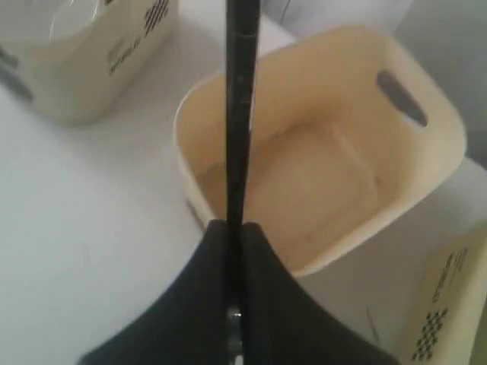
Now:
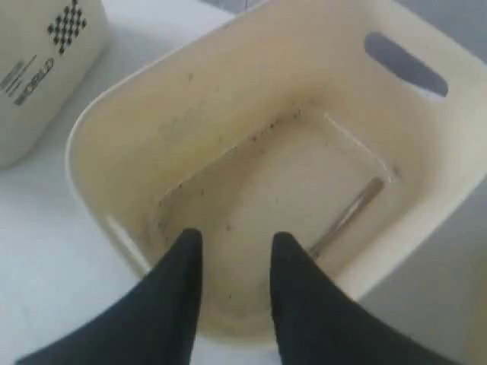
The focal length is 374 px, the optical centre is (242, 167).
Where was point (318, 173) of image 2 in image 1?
[321, 172]
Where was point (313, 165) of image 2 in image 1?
[318, 165]
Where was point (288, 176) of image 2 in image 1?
[298, 170]
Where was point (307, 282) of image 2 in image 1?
on the gripper
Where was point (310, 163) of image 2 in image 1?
[315, 163]
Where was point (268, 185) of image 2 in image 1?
[282, 173]
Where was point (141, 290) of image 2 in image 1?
on the gripper
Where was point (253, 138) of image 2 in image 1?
[275, 137]
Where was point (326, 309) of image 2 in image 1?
on the gripper
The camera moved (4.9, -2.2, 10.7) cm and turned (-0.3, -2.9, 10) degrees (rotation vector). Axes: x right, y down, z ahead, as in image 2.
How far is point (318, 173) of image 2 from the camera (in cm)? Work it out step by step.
Match in image 1: (321, 172)
Lens distortion: small
With the camera's turn undone = (321, 172) rotated by (0.3, 2.9, -10) degrees = (340, 154)
Parallax in x = 340 − 318 = 22 px
Pixels from centre = 340 − 242 = 98 px
Depth = (focal length × move right − pixels from centre × move ahead) / parallax = (374 × 4.9 − 98 × 10.7) / 22 = (1832.6 − 1048.6) / 22 = 784 / 22 = 35.6 cm
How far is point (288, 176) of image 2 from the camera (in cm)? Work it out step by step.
Match in image 1: (298, 170)
Lens distortion: small
With the camera's turn undone = (298, 170) rotated by (0.3, 2.9, -10) degrees = (317, 157)
Parallax in x = 317 − 288 = 29 px
Pixels from centre = 317 − 242 = 75 px
Depth = (focal length × move right − pixels from centre × move ahead) / parallax = (374 × 4.9 − 75 × 10.7) / 29 = (1832.6 − 802.5) / 29 = 1030.1 / 29 = 35.5 cm
